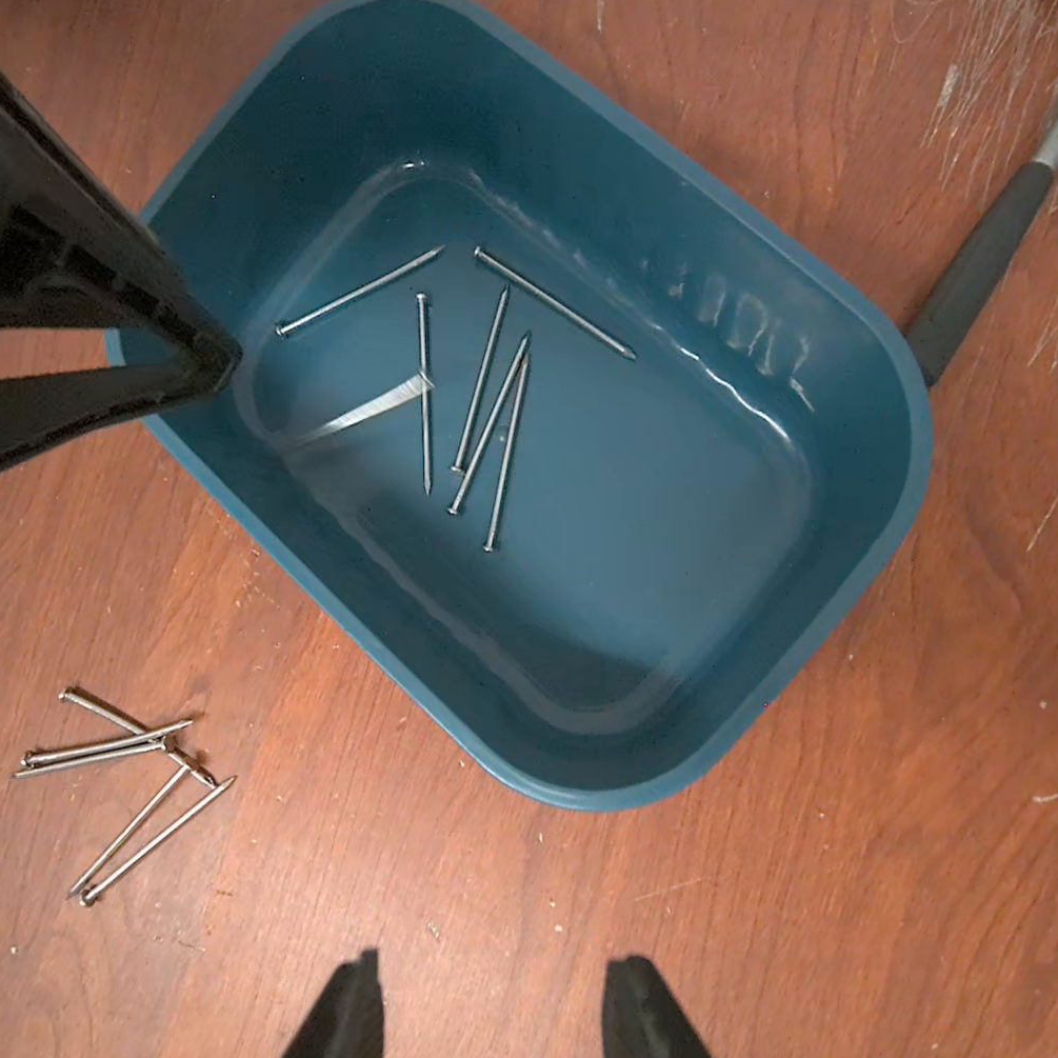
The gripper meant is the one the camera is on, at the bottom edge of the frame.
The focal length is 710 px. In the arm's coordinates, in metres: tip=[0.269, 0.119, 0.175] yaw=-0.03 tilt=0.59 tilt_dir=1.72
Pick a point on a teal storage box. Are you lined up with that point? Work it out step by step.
Teal storage box: at (781, 344)
Going straight down, the gripper lands at: (566, 815)
Offset right in the picture ≈ 0.071 m
Offset up in the picture ≈ 0.143 m
Picture right, in the arm's axes = (cos(yaw), sin(yaw)) = (cos(-0.03), sin(-0.03)) = (1.000, -0.030)
Picture up, in the arm's axes = (-sin(yaw), cos(yaw)) = (0.030, 1.000)
Move = offset right · picture right + offset up · picture up = 0.071 · (1.000, -0.030) + 0.143 · (0.030, 1.000) = (0.075, 0.141) m
Target = tip + move = (0.269, 0.119) + (0.075, 0.141) = (0.344, 0.260) m
Distance to move = √(0.075² + 0.141²) = 0.160 m
Lined up (within 0.02 m)? 0.160 ≥ 0.02, so no
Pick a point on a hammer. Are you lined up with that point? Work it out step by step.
Hammer: at (1039, 174)
Going straight down, the gripper lands at: (566, 815)
Offset right in the picture ≈ 0.164 m
Offset up in the picture ≈ 0.206 m
Picture right, in the arm's axes = (cos(yaw), sin(yaw)) = (cos(-0.03), sin(-0.03)) = (1.000, -0.030)
Picture up, in the arm's axes = (-sin(yaw), cos(yaw)) = (0.030, 1.000)
Move = offset right · picture right + offset up · picture up = 0.164 · (1.000, -0.030) + 0.206 · (0.030, 1.000) = (0.170, 0.201) m
Target = tip + move = (0.269, 0.119) + (0.170, 0.201) = (0.439, 0.320) m
Distance to move = √(0.170² + 0.201²) = 0.263 m
Lined up (within 0.02 m)? 0.263 ≥ 0.02, so no
